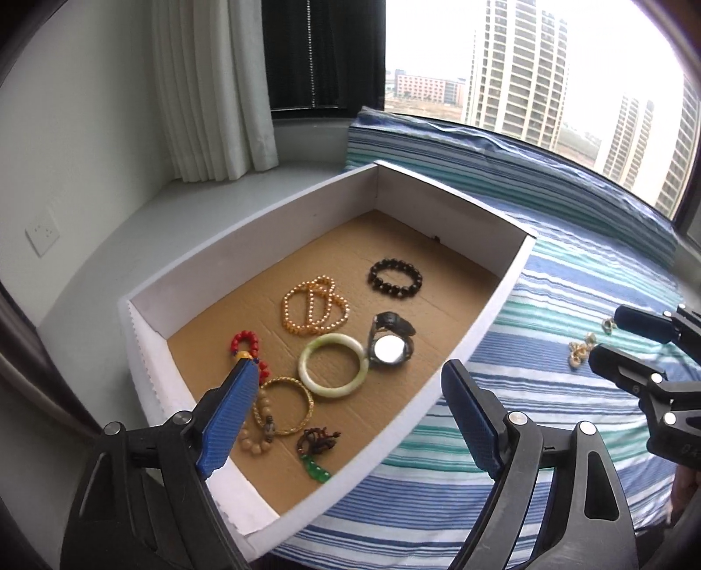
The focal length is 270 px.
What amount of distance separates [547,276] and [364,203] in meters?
0.38

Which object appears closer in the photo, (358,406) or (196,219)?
(358,406)

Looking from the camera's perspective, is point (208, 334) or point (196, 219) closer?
point (208, 334)

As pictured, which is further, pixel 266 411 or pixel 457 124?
pixel 457 124

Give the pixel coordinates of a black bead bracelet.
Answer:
(395, 279)

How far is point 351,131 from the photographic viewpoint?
61.0cm

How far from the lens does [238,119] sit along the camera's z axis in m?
0.56

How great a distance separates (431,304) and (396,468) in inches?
8.60

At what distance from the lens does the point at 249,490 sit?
0.20 m

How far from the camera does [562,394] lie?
0.26 m

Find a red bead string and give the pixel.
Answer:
(246, 343)

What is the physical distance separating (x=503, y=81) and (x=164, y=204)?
1039 millimetres

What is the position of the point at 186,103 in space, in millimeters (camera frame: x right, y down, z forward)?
(-437, -506, 501)

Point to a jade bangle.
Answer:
(333, 365)

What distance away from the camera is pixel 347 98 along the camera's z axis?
25.90 inches

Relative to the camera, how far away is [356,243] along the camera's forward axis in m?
0.45

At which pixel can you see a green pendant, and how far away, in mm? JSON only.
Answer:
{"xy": [316, 468], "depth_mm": 223}

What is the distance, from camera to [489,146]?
53.3cm

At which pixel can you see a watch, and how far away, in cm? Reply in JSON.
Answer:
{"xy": [391, 344], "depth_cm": 30.2}

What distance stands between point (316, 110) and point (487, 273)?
0.69 meters

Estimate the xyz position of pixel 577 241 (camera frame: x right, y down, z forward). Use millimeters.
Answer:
(559, -119, 477)

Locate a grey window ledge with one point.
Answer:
(145, 219)

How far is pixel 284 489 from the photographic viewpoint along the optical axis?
8.19 inches
